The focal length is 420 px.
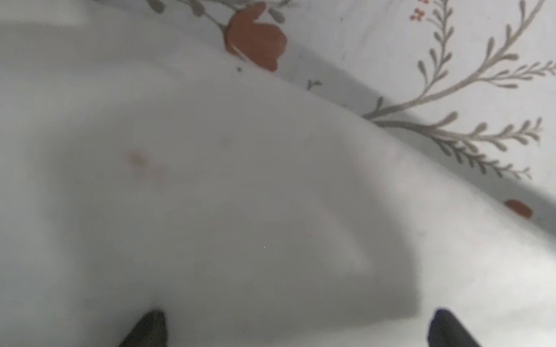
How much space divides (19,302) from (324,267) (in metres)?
0.066

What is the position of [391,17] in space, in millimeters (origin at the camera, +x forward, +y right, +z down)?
(108, 31, -39)

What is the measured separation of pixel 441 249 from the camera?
10.8 cm

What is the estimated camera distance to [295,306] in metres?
0.108

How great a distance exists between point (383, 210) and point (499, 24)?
0.061 metres

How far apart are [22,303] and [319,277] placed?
6.4 centimetres

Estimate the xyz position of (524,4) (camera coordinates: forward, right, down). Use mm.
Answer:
(113, 72, -46)

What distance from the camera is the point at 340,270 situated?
0.352 feet

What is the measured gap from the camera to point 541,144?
11.9cm

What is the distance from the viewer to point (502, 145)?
0.385 ft

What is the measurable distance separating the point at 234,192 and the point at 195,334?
32mm

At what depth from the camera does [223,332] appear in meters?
0.106

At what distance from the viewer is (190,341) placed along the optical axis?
105 millimetres

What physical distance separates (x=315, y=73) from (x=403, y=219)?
0.132ft

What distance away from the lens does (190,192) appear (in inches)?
3.92

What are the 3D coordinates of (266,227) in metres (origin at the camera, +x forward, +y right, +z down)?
(0.103, -0.002, 0.011)

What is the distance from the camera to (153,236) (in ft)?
0.328
